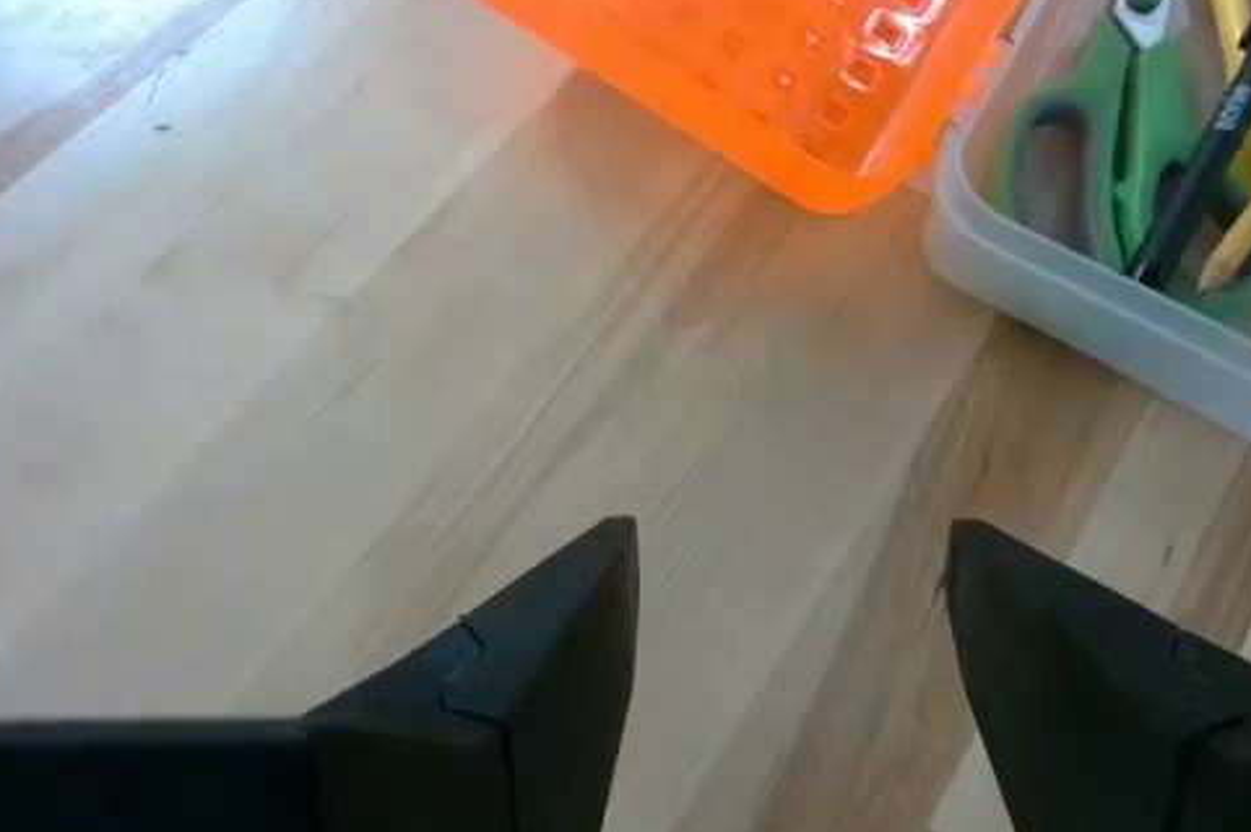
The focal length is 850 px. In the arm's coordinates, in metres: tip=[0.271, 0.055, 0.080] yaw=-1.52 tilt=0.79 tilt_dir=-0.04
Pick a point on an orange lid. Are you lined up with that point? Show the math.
Orange lid: pixel (763, 48)
Going straight down, the gripper lands at: (741, 663)
Offset right in the image ≈ 0.004 m
Offset up in the image ≈ 0.165 m
Image right, in the arm's axes = (cos(yaw), sin(yaw)) = (cos(-1.52), sin(-1.52)) = (0.051, -0.999)
Image up, in the arm's axes = (-sin(yaw), cos(yaw)) = (0.999, 0.051)
Move = offset right * image right + offset up * image up = 0.004 * (0.051, -0.999) + 0.165 * (0.999, 0.051) = (0.165, 0.004) m
New position = tip + move = (0.271, 0.055) + (0.165, 0.004) = (0.436, 0.059) m
Distance to move = sqrt(0.165^2 + 0.004^2) = 0.165 m
Lined up (within 0.02 m)? 0.165 >= 0.02, so no
